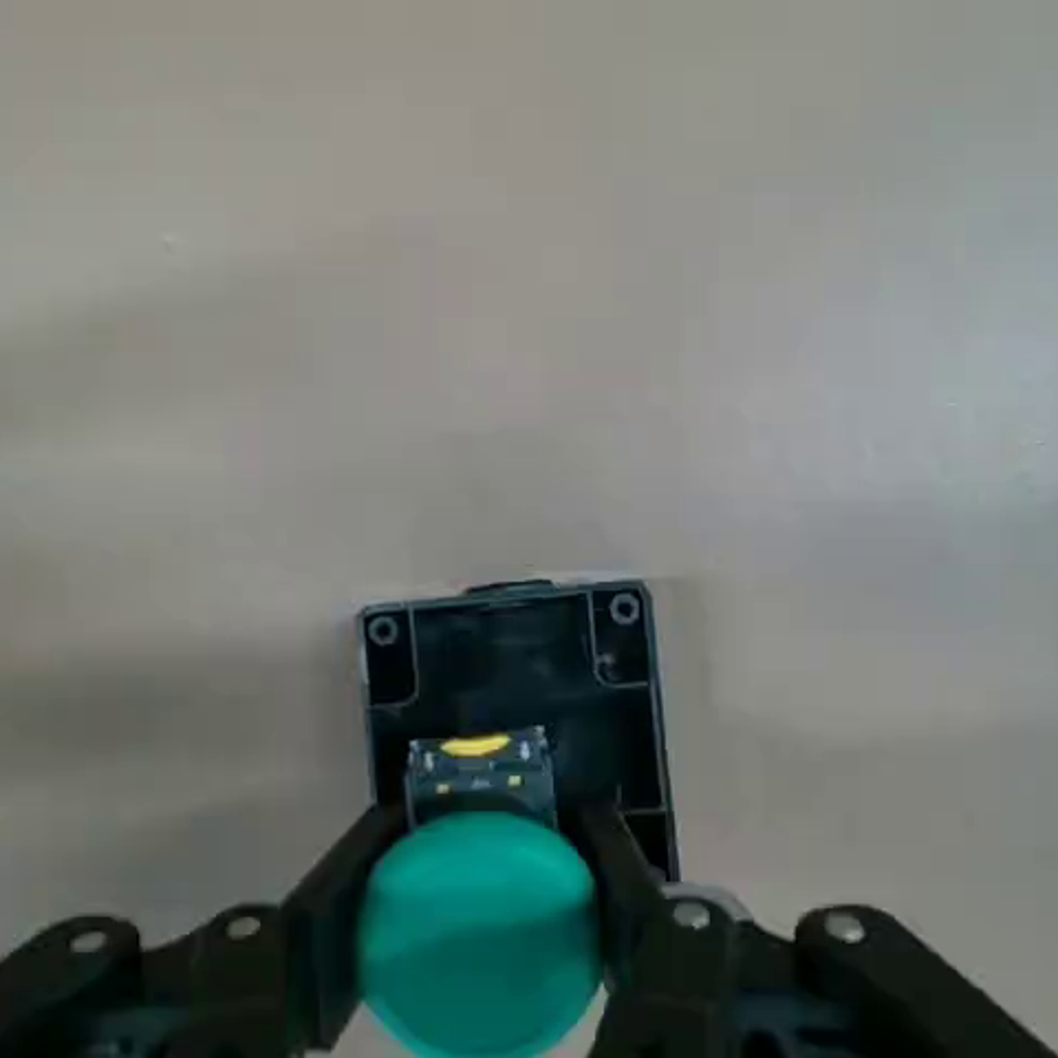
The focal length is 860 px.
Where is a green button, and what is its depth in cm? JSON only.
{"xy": [477, 942], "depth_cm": 13.0}
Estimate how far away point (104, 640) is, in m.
0.240
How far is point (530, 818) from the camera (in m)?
0.152
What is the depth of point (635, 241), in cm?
23.1
